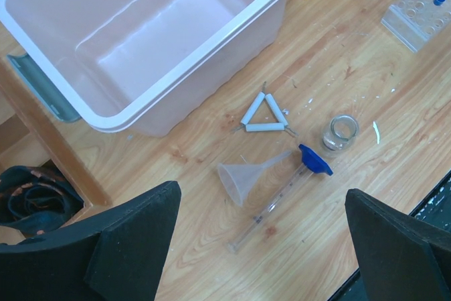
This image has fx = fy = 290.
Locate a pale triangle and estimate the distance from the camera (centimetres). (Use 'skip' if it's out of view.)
[263, 116], 42.8 cm
